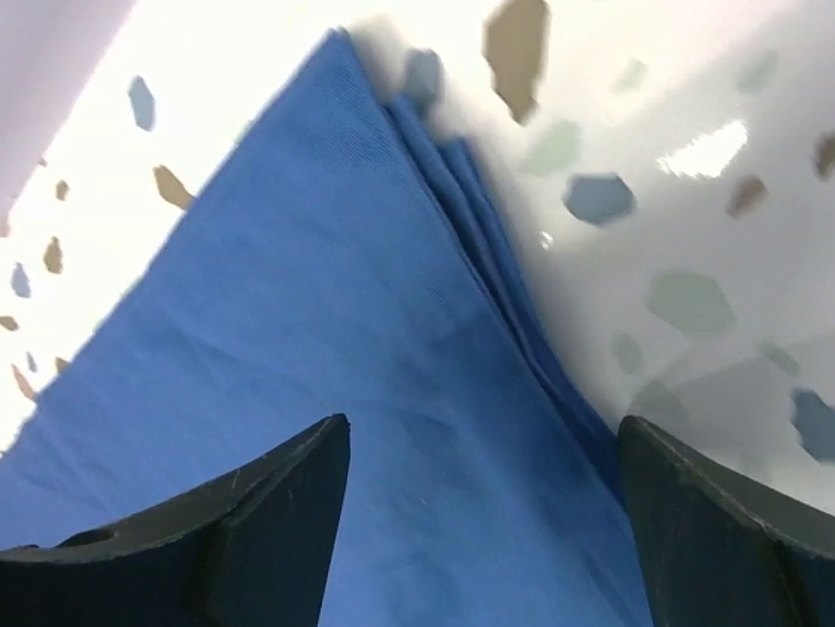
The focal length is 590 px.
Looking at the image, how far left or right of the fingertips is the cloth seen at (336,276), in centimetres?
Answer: Should be 4.2 centimetres left.
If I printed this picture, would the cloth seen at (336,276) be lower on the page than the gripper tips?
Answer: No.
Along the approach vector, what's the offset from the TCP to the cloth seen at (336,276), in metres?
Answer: 0.044 metres along the approach axis.
